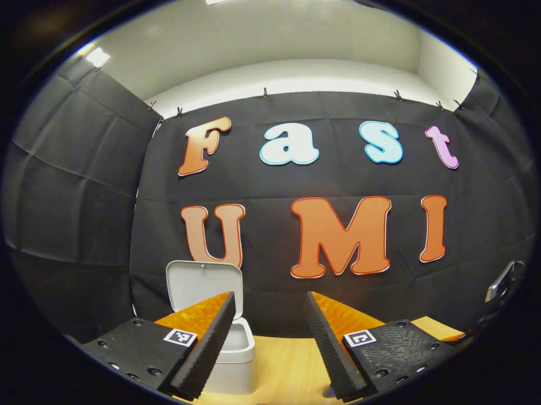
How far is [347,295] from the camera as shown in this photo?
0.585m

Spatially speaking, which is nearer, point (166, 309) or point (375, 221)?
point (375, 221)

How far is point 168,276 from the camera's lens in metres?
0.419

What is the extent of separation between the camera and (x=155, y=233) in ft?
2.576

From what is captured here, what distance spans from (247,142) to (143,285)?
1.035 metres

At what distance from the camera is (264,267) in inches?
26.85

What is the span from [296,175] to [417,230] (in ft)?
1.866

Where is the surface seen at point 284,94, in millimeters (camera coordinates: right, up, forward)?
(90, 751, 921)

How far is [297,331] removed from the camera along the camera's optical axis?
0.620m

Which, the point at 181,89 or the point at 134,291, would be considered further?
the point at 181,89

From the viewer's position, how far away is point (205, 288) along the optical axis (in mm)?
446

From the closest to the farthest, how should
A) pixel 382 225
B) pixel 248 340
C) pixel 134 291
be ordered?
pixel 248 340
pixel 382 225
pixel 134 291

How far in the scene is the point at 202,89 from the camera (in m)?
1.665

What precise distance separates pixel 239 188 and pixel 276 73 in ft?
4.288

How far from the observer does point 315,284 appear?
0.625 meters

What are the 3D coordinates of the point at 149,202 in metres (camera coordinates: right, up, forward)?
(-0.664, 0.001, 0.829)

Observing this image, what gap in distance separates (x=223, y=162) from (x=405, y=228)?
0.873 meters

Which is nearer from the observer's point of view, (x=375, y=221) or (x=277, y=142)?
(x=375, y=221)

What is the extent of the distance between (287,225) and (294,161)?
31.4 centimetres

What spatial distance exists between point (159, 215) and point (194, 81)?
2.275 metres

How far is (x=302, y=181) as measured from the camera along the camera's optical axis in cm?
71.1

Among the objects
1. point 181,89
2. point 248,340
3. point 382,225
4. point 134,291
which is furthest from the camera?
point 181,89

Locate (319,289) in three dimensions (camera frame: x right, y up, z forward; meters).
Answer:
(0.196, -0.390, 0.619)
